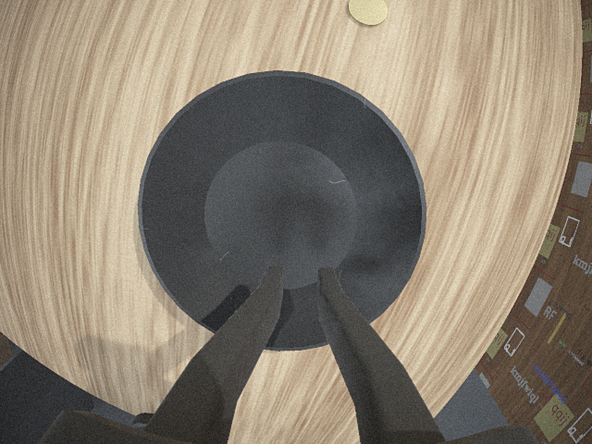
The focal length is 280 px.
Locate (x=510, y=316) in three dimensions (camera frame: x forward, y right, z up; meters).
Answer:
(0.465, 0.464, -0.205)

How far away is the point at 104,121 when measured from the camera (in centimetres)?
15.8

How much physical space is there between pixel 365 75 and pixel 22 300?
404mm

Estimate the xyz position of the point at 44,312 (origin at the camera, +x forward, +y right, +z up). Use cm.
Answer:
(20.9, -27.2, -9.8)

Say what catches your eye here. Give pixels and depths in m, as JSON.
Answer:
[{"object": "plate", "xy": [281, 202], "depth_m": 0.167}, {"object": "coin", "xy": [368, 11], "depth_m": 0.135}]

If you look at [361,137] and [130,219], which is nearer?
[361,137]

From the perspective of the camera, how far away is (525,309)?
1.400ft

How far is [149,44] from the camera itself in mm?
144

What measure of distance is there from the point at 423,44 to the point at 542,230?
0.175 meters

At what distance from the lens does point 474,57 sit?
140 mm

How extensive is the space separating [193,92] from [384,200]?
132 mm

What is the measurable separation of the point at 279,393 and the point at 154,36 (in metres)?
0.295

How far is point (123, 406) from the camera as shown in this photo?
0.797 ft

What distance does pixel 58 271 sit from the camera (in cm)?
19.3

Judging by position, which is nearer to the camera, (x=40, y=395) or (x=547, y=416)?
(x=547, y=416)

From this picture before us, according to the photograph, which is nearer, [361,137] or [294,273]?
[361,137]

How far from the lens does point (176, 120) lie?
135mm

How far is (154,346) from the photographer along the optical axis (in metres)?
0.209
